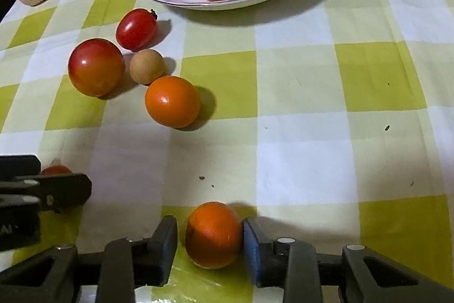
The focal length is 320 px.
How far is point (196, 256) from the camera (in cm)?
13.0
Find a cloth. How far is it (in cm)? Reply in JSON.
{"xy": [399, 91], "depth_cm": 17.9}
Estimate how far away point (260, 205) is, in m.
0.174
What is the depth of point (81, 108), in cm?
23.6
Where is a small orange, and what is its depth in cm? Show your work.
Pixel: (214, 234)
Edge pixels: (212, 269), (215, 201)
Size in the image = √((215 − 212)² + (269 − 201)²) = 68 px
Actual size ≈ 2.9 cm
Distance = focal length × actual size / size in the image = 320 × 2.9 / 68 = 13.6 cm
